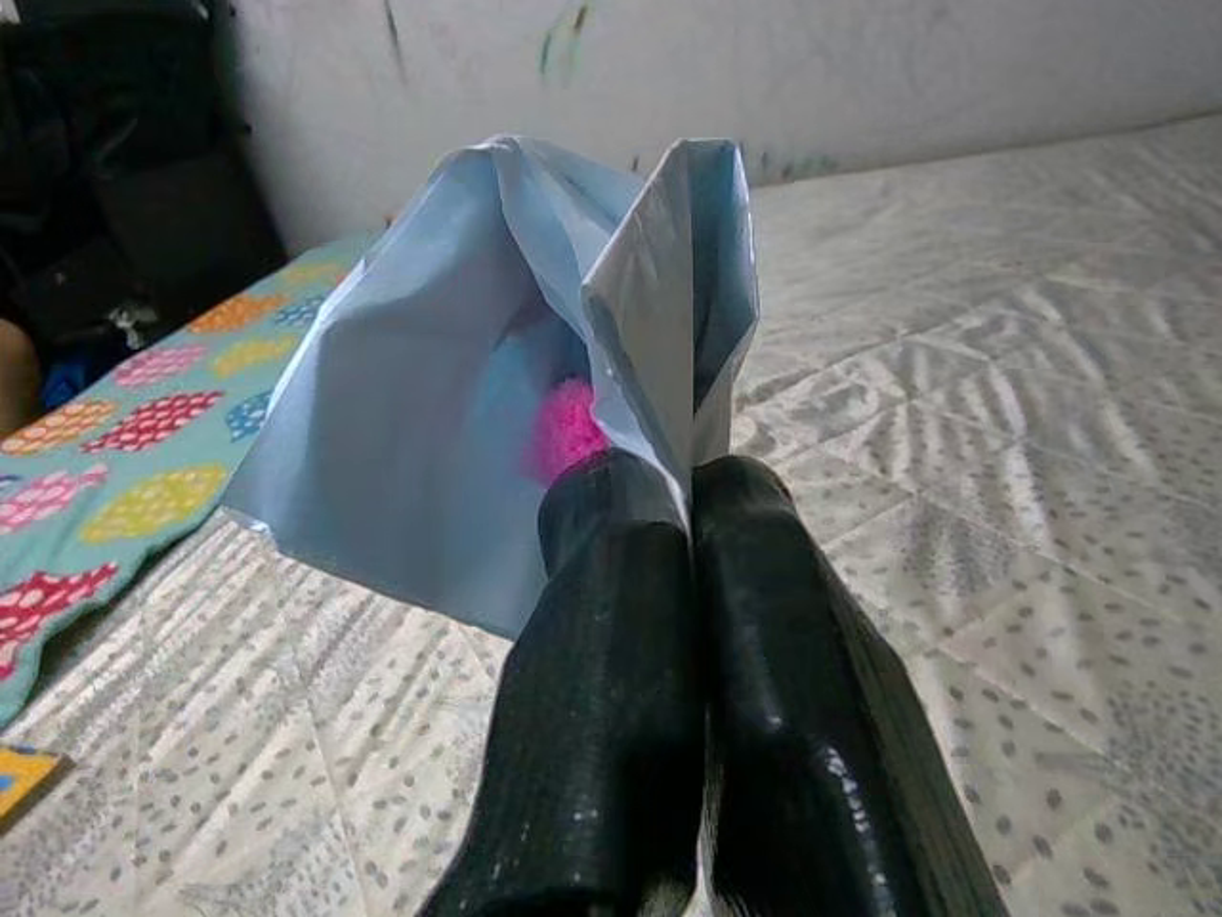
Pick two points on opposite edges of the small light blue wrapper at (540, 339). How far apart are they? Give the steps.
True size ≈ 7.0 cm
Edge pixels: (409, 603), (624, 174)
Size in the image = √((624 - 409)² + (603 - 174)²) = 480 px
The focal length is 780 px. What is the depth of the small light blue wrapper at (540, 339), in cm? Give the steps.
Depth = focal length × true size / size in the image = 780 × 7.0 / 480 = 11.4 cm
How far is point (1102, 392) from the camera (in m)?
0.57
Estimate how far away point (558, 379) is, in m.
0.12
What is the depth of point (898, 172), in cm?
117.3
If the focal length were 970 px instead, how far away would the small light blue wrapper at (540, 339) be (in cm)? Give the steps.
Depth = focal length × true size / size in the image = 970 × 7.0 / 480 = 14.1 cm
